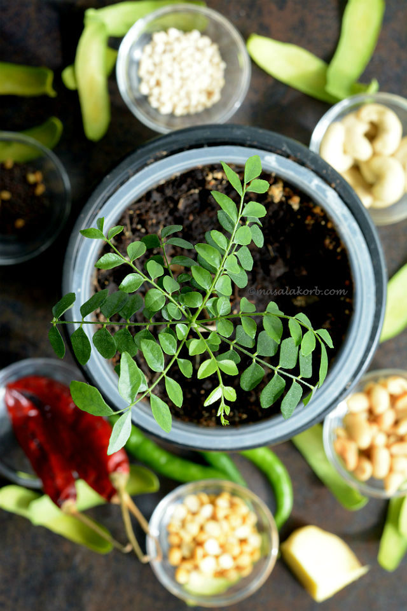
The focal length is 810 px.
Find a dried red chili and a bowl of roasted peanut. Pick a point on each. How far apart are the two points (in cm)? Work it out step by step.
Dried red chili: pixel (72, 449), depth ≈ 50.9 cm
Bowl of roasted peanut: pixel (212, 543), depth ≈ 50.8 cm
Offset in the image plane ≈ 10.5 cm
Depth offset = 50.9 - 50.8 = 0.1 cm
Total distance = √(offset in the image plane² + depth offset²) = √(10.5² + 0.1²) = 10.5 cm
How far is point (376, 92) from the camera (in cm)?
51.4
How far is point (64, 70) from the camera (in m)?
0.495
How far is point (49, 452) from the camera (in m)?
0.509
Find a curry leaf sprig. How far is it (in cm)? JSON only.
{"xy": [194, 318], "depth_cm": 34.0}
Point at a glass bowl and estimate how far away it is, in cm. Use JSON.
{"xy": [184, 23], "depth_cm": 51.0}
